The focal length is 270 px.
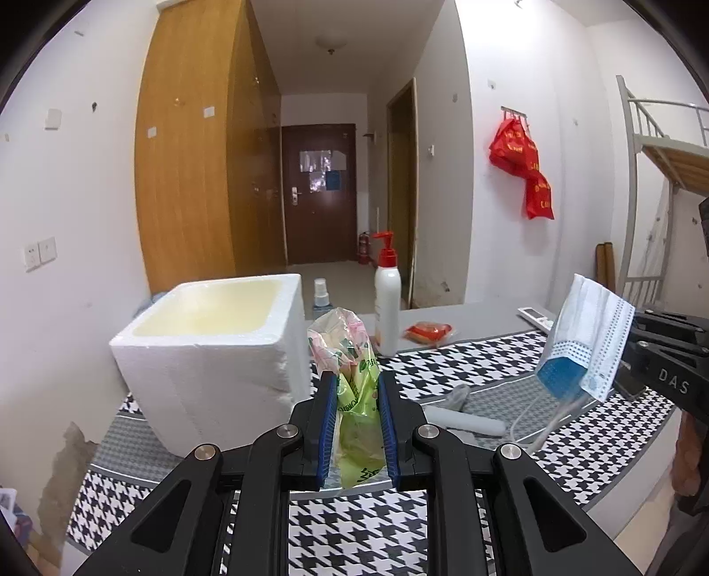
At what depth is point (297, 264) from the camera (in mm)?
3863

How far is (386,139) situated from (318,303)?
9.096 ft

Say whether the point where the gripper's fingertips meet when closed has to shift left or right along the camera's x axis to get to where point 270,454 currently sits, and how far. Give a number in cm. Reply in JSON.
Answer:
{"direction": "left", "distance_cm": 2.3}

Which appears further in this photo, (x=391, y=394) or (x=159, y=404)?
(x=159, y=404)

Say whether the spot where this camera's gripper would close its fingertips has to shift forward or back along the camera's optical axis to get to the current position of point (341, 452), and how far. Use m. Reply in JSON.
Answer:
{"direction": "back", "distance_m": 0.020}

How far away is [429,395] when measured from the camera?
0.357 meters

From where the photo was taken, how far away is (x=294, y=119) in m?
3.059

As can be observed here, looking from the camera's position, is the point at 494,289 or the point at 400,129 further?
the point at 400,129

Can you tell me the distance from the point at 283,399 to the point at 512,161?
1522 millimetres

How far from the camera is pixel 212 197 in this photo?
1.168 metres

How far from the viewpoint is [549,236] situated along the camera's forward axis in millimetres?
1425

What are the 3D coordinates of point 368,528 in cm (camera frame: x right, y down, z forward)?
(1.1, 20.0, 18.8)

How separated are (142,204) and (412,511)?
169.9 cm

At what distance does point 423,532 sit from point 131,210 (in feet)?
5.597

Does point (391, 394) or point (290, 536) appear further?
point (290, 536)

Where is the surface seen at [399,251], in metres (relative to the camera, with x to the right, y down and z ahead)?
(0.467, -0.623, 2.908)

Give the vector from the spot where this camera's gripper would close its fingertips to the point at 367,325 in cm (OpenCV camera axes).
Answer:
(2.3, 0.0, 42.3)

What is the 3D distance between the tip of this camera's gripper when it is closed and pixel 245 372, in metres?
0.108

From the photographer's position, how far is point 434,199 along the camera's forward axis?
68.56 inches

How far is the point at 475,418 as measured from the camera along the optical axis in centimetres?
28.9

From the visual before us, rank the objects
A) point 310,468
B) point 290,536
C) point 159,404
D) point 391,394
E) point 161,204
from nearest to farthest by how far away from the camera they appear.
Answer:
point 310,468 < point 391,394 < point 290,536 < point 159,404 < point 161,204

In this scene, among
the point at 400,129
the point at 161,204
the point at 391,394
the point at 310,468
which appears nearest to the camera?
the point at 310,468

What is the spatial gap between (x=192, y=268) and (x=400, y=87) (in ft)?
7.682

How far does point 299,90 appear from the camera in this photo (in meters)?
2.792

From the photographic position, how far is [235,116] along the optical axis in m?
1.151

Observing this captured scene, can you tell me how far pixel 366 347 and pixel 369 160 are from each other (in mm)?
3803

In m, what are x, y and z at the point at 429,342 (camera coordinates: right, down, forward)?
(0.129, 0.061, 0.472)
